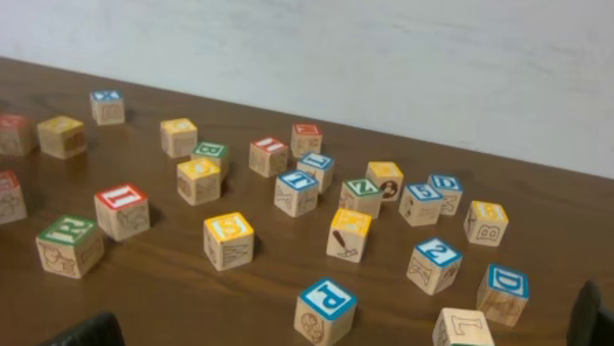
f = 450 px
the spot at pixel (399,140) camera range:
607 mm
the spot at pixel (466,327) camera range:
282 mm
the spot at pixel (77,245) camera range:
318 mm
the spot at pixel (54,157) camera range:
464 mm
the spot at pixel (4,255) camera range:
342 mm
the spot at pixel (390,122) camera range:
615 mm
